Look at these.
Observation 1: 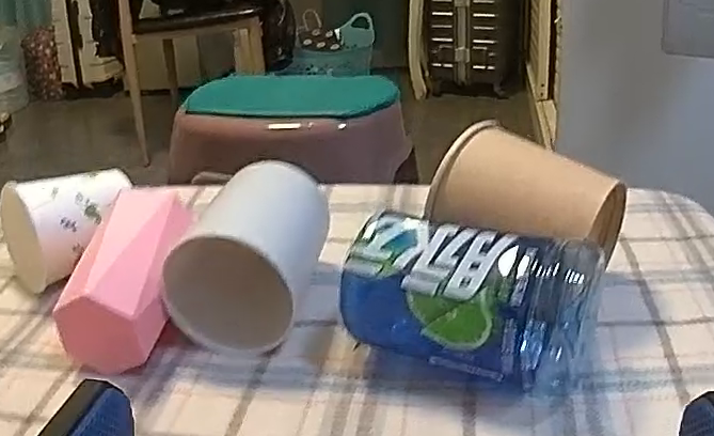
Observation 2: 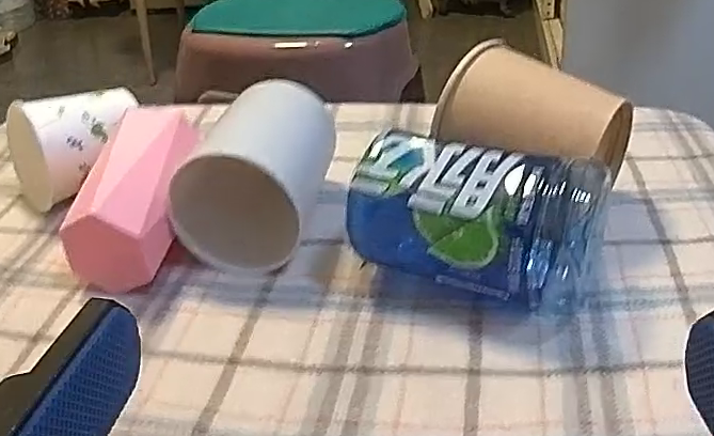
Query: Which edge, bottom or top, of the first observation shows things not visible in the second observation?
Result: top
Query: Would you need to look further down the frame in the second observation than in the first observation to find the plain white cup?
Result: no
